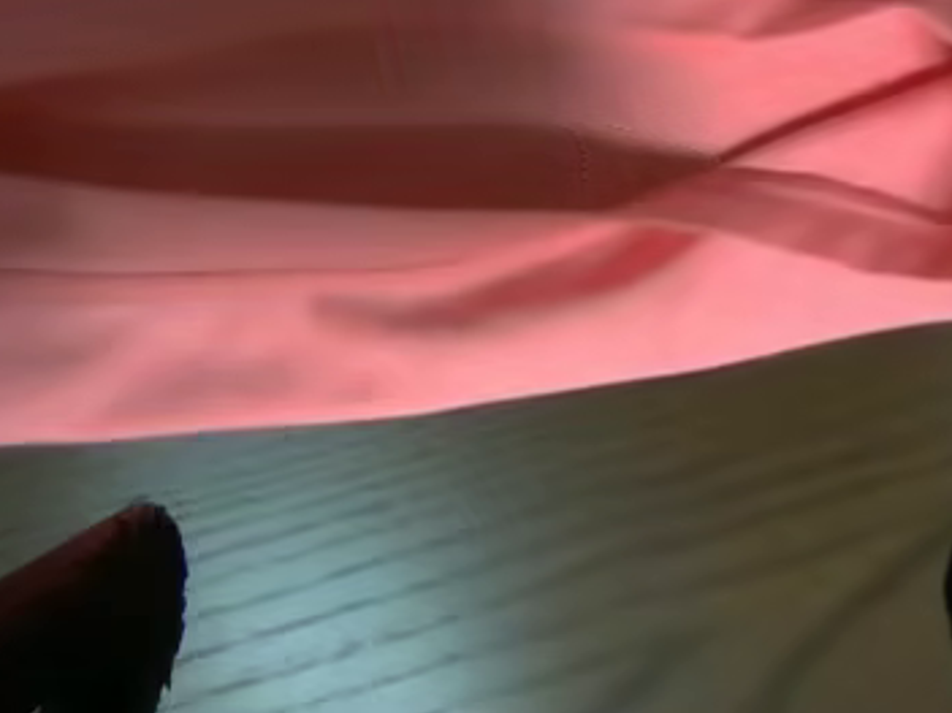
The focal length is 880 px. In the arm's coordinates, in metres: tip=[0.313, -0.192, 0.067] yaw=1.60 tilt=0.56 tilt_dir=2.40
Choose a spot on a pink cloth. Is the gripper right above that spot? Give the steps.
Pink cloth: pixel (185, 145)
Spot straight below the gripper: (388, 395)
Offset right in the image ≈ -0.034 m
Offset up in the image ≈ 0.045 m
Image right, in the arm's axes = (cos(yaw), sin(yaw)) = (cos(1.60), sin(1.60)) = (-0.029, 1.000)
Image up, in the arm's axes = (-sin(yaw), cos(yaw)) = (-1.000, -0.029)
Move = offset right × image right + offset up × image up = -0.034 × (-0.029, 1.000) + 0.045 × (-1.000, -0.029) = (-0.044, -0.035) m
New position = tip + move = (0.313, -0.192) + (-0.044, -0.035) = (0.269, -0.227) m
Length of the move = √((-0.044)² + (-0.035)²) = 0.056 m
Lined up (within 0.02 m)? 0.056 ≥ 0.02, so no
